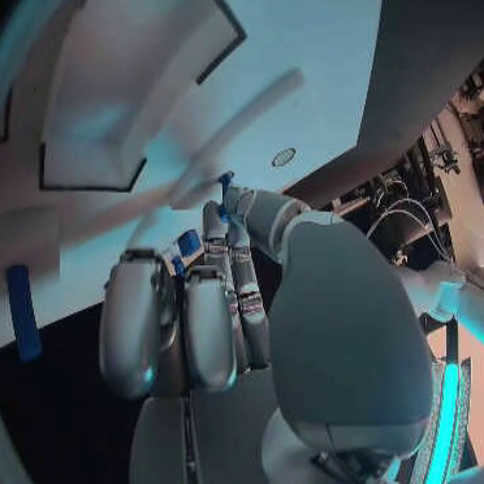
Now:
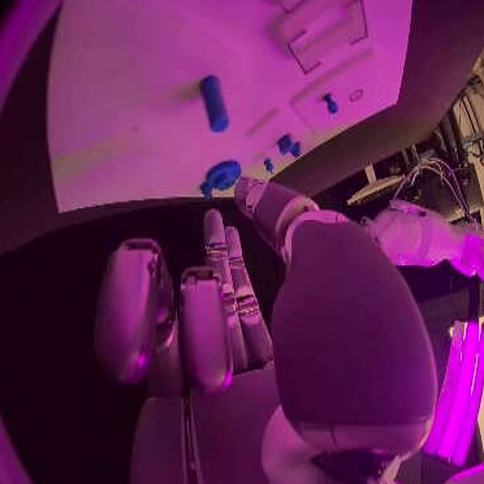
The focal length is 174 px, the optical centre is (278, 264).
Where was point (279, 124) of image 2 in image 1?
[166, 228]
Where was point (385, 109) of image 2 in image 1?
[343, 154]
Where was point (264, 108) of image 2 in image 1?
[126, 228]
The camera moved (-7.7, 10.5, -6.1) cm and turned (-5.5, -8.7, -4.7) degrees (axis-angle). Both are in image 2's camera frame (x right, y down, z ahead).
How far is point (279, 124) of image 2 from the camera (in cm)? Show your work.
Same point in image 1: (166, 228)
Lens distortion: too large to triangulate
Depth ≈ 20.6 cm
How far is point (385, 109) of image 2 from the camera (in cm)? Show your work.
Same point in image 1: (343, 154)
Lens distortion: too large to triangulate
Depth ≈ 24.3 cm
